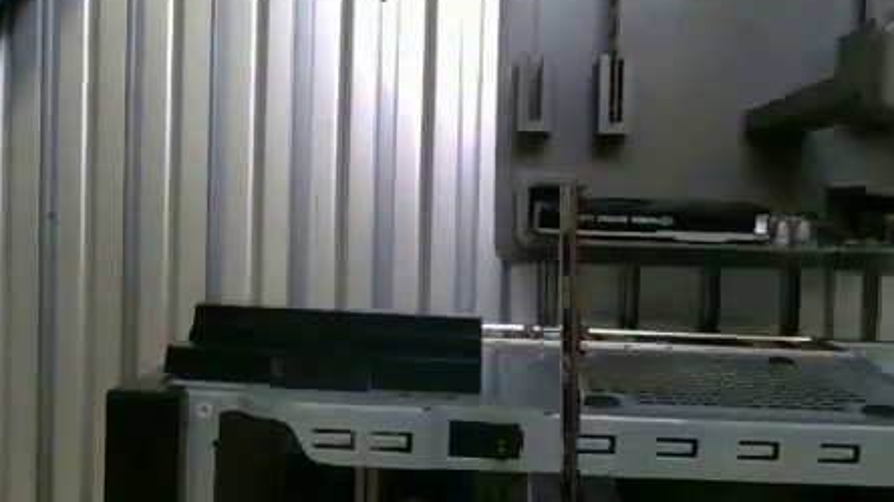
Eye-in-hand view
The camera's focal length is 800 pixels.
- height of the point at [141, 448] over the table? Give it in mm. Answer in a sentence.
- It's 171mm up.
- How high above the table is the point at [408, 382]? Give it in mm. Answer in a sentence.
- Its height is 156mm.
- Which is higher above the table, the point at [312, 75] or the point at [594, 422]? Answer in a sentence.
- It's the point at [594, 422].
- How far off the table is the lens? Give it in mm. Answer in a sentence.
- The camera is at 380mm.
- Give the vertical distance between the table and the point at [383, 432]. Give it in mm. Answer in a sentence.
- It's 172mm up.
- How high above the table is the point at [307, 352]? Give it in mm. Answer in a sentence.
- Its height is 149mm.
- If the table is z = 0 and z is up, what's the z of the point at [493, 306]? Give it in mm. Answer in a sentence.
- Its height is 0mm.
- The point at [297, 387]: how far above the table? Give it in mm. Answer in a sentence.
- It's 159mm up.
